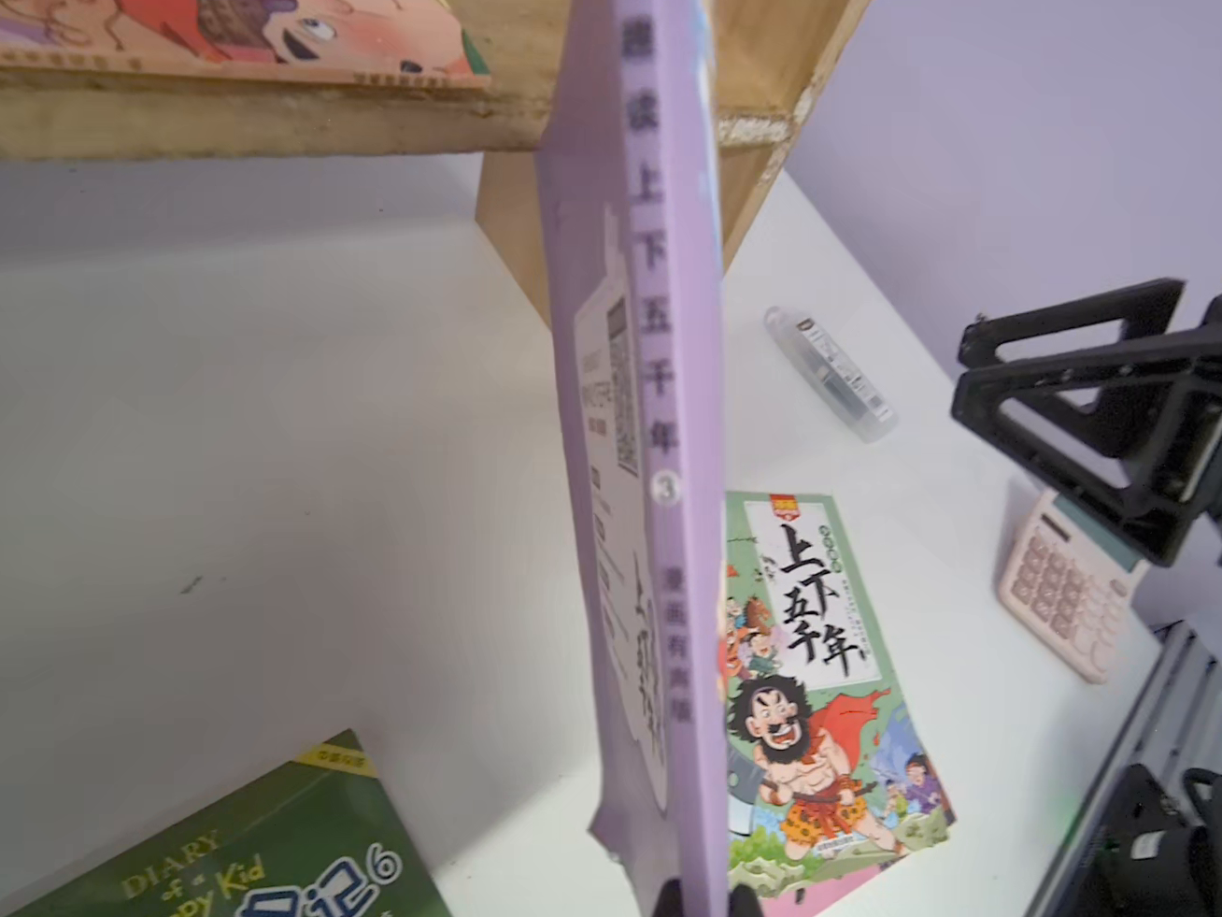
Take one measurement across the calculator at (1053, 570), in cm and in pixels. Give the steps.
True span: about 12.7 cm
Edges: (1016, 540), (1123, 625)
Span in the image = sqrt((1123 - 1016)^2 + (625 - 540)^2) = 137 px
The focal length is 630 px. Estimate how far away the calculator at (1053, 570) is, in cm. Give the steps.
Distance = focal length * true span / span in the image = 630 * 12.7 / 137 = 58.4 cm
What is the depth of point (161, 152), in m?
0.141
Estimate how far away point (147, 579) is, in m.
0.282
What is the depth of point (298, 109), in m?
0.154
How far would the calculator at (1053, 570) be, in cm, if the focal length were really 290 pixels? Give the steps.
Distance = focal length * true span / span in the image = 290 * 12.7 / 137 = 26.9 cm
